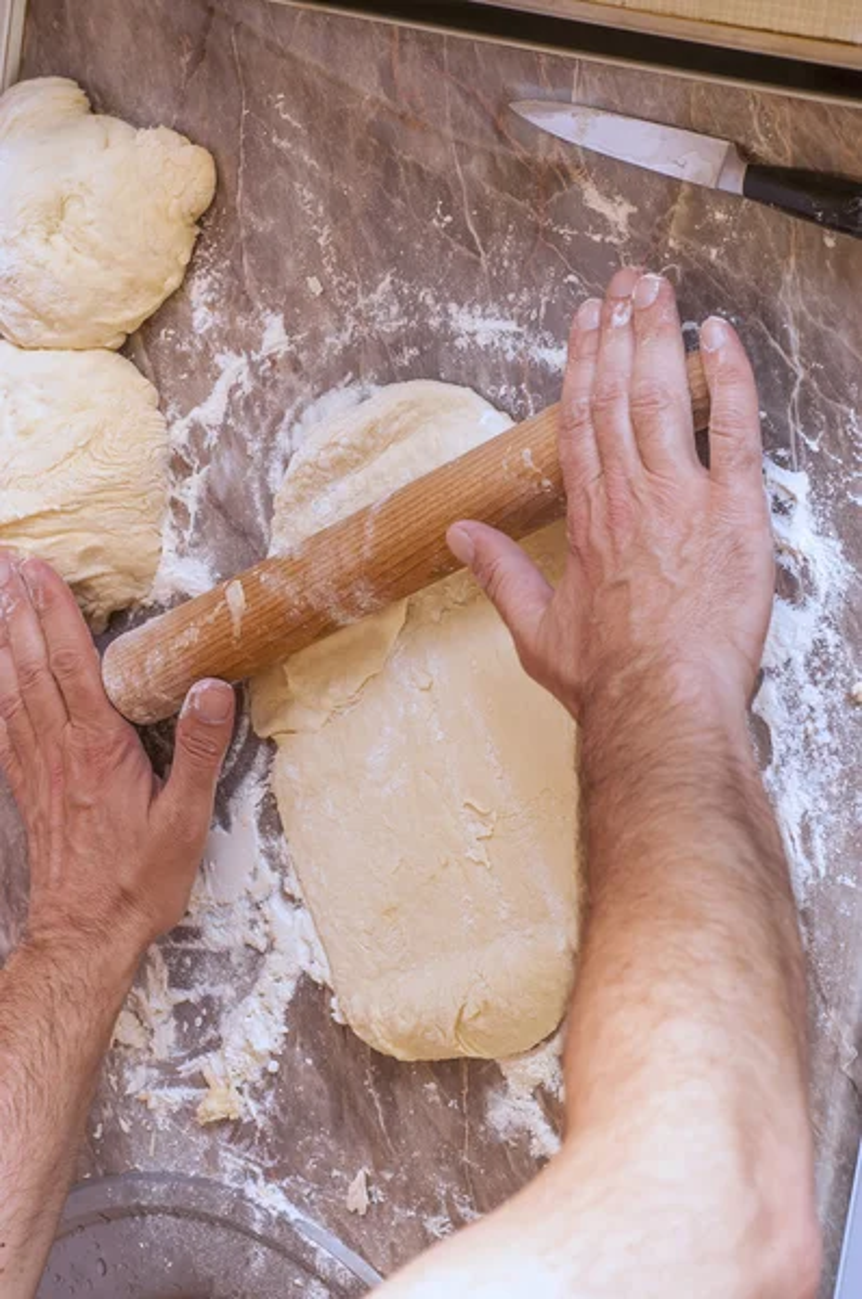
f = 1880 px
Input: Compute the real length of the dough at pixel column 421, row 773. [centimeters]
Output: 30.4 centimeters
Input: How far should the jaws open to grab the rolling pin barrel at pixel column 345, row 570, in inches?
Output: 1.6 inches
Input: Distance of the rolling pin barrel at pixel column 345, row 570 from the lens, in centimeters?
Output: 82.2 centimeters
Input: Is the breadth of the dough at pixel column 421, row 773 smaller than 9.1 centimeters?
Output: no
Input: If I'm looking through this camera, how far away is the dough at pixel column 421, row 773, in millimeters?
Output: 864 millimeters
